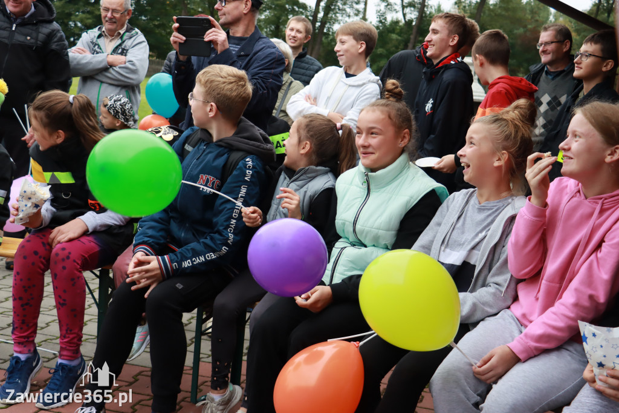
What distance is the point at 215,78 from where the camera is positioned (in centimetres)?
321

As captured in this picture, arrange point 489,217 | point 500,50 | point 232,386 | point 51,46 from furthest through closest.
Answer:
point 51,46 → point 500,50 → point 232,386 → point 489,217

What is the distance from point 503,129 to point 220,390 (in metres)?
1.85

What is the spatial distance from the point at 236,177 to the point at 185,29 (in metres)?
1.47

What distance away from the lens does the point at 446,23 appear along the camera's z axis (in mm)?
3902

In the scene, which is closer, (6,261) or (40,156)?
(40,156)

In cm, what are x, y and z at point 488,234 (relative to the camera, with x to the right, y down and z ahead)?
(77, 12, 251)

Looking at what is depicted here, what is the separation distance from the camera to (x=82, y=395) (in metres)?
3.21

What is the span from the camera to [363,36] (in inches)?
170

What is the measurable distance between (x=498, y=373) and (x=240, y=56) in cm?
278

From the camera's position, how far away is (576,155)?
86.0 inches

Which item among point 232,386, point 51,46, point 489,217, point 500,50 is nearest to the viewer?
point 489,217

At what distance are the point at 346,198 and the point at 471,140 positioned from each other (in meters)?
0.70

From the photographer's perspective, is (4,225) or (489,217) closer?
(489,217)

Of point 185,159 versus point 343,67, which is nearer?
point 185,159

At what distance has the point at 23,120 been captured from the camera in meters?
5.36

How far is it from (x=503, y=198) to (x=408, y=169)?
0.51 meters

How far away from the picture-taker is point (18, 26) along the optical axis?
5.13 meters

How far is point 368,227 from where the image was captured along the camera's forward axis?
9.23ft

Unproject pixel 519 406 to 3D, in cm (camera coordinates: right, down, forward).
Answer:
(73, 69, 201)

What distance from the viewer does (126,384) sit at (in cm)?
337

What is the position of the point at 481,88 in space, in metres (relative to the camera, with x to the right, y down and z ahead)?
(2.29, -1.57, 7.76)

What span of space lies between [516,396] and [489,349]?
0.25 metres
